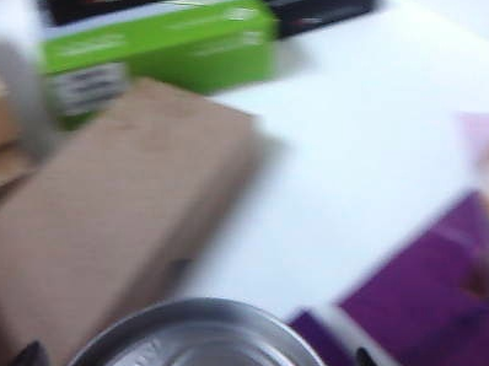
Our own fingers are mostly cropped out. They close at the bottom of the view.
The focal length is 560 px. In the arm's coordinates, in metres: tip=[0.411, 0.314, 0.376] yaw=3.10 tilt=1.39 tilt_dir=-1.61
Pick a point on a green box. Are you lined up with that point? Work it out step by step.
Green box: at (207, 42)
Where the gripper would land if lowered vertically: below the picture
Offset right in the picture ≈ -0.022 m
Offset up in the picture ≈ 0.238 m
Picture right, in the arm's axes = (cos(yaw), sin(yaw)) = (cos(3.10), sin(3.10)) = (-0.999, 0.042)
Picture up, in the arm's axes = (-sin(yaw), cos(yaw)) = (-0.042, -0.999)
Move = offset right × picture right + offset up × picture up = -0.022 × (-0.999, 0.042) + 0.238 × (-0.042, -0.999) = (0.012, -0.239) m
New position = tip + move = (0.411, 0.314) + (0.012, -0.239) = (0.423, 0.075) m
Length of the move = √(0.012² + (-0.239)²) = 0.239 m
Lined up (within 0.02 m)? 0.239 ≥ 0.02, so no
